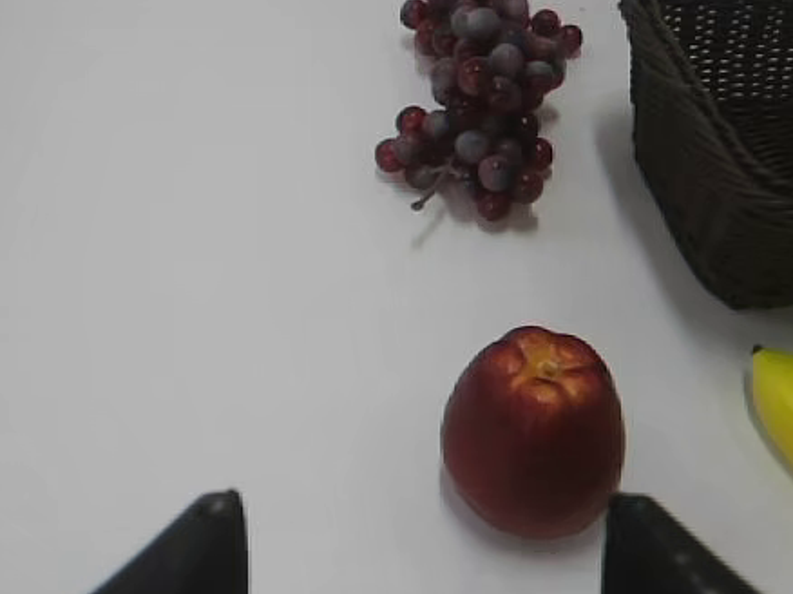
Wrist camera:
remaining end effector advance to the apple at (533, 424) (cm): 17.5
gripper lateral delta to the apple at (533, 424) (cm; count right as positive): +4.1
